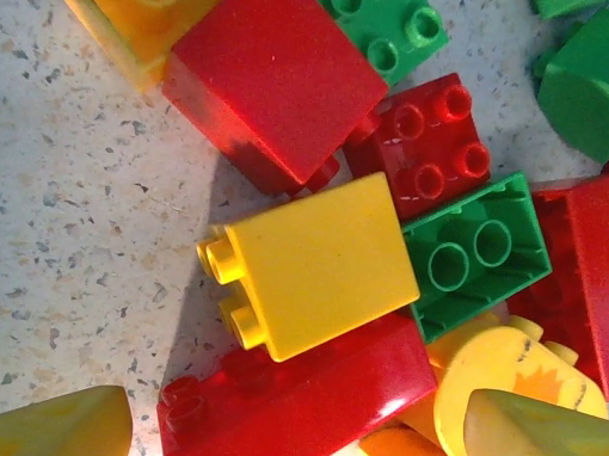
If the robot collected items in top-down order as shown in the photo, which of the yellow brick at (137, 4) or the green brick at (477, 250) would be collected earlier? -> the yellow brick
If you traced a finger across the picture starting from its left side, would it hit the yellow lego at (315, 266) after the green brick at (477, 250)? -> no
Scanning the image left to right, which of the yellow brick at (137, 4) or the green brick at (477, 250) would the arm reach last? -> the green brick
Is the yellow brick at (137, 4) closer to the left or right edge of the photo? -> left
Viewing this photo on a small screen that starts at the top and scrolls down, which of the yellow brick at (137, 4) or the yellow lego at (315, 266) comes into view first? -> the yellow brick
